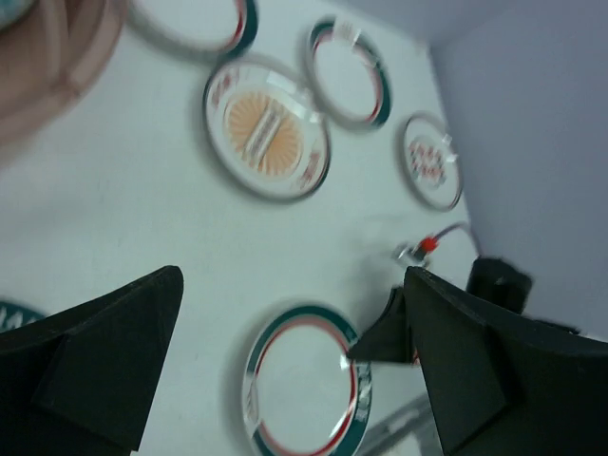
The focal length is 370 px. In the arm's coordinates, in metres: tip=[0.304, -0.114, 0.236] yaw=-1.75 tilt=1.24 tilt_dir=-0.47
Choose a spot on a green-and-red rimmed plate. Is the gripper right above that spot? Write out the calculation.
Green-and-red rimmed plate: at (193, 28)
Where the gripper would land: (122, 302)
Error right in the picture ≈ 0.043 m
Error up in the picture ≈ 0.330 m
Picture right, in the arm's axes = (cos(yaw), sin(yaw)) = (cos(-1.75), sin(-1.75)) = (-0.178, -0.984)
Picture up, in the arm's axes = (-sin(yaw), cos(yaw)) = (0.984, -0.178)
Move = error right × picture right + error up × picture up = 0.043 × (-0.178, -0.984) + 0.330 × (0.984, -0.178) = (0.317, -0.101) m
New position = tip + move = (0.304, -0.114) + (0.317, -0.101) = (0.621, -0.215) m
Distance to move = √(0.317² + (-0.101)²) = 0.333 m
Lined up (within 0.02 m)? 0.333 ≥ 0.02, so no
